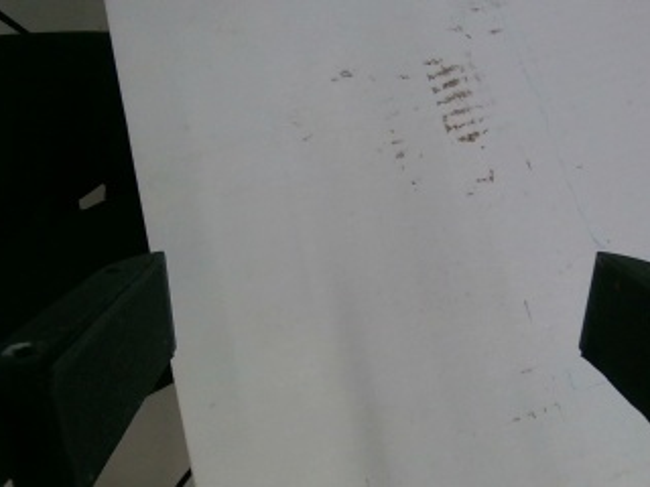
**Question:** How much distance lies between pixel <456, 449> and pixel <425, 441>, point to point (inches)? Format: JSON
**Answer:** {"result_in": 0.8}

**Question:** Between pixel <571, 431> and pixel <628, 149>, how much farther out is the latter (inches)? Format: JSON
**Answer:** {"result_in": 1.7}

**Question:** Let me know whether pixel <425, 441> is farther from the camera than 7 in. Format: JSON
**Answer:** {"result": true}

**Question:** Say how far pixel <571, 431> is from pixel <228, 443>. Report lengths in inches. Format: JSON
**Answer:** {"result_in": 8.7}

